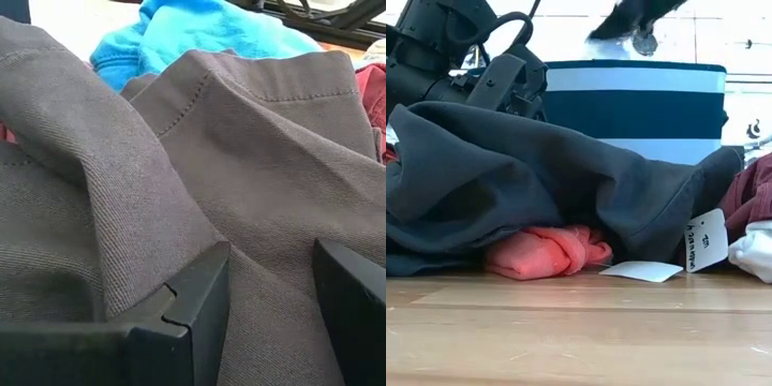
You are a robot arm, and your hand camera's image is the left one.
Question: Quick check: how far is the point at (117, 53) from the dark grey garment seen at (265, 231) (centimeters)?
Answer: 18.1 centimeters

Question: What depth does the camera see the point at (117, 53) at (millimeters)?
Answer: 237 millimeters

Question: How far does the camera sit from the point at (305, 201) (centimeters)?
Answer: 11.1 centimeters

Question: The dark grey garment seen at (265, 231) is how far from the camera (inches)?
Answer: 4.2 inches

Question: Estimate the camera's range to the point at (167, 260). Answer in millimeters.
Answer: 98 millimeters

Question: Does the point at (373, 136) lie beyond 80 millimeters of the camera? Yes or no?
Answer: yes

